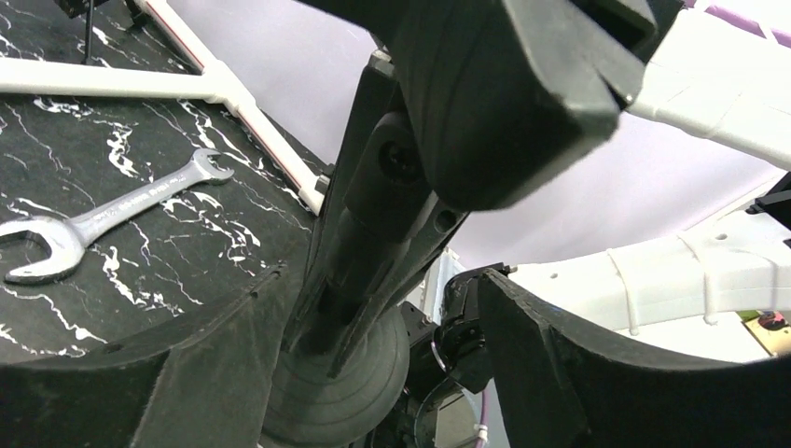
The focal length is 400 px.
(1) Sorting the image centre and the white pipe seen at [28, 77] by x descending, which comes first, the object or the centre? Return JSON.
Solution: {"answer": "the centre"}
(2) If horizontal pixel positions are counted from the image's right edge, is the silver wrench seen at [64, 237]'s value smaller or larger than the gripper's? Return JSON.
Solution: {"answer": "larger"}
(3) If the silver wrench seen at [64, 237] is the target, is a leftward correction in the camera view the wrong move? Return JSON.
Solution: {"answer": "no"}
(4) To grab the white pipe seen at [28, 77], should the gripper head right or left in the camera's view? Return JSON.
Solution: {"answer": "left"}
